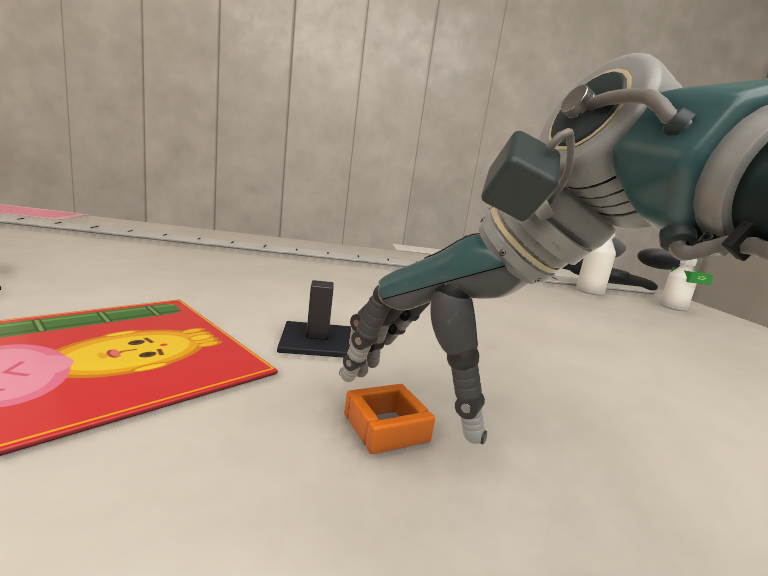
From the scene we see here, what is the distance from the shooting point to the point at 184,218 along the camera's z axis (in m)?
1.85

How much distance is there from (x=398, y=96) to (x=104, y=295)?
1586mm

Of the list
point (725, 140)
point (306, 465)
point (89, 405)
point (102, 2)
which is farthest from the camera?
point (102, 2)

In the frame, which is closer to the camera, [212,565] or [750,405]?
[212,565]

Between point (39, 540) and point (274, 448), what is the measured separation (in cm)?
13.9

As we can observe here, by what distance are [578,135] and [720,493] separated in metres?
0.33

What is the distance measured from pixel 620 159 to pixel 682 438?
0.37m

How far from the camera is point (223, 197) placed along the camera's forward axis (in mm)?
1843

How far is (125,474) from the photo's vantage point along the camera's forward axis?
267 mm

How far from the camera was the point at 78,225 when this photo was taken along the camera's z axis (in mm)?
964

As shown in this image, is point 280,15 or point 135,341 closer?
point 135,341

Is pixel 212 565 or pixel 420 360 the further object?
pixel 420 360

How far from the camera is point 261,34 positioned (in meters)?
1.69

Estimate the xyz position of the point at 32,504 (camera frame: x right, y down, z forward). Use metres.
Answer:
(-0.208, 0.128, 0.236)

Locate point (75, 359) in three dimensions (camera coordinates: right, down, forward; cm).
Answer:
(-29.8, 6.9, 38.6)

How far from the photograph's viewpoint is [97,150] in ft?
5.69

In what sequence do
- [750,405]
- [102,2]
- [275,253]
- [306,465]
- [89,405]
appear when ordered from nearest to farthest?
[306,465], [89,405], [750,405], [275,253], [102,2]

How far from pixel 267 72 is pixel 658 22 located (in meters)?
1.80

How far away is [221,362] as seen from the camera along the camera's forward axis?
0.42 meters

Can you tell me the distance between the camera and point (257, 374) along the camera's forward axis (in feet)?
1.33

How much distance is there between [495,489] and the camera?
300 mm

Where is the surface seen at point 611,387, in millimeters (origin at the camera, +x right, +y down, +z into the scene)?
(287, 126, 504)

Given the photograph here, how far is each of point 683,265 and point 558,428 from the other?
2.748 feet
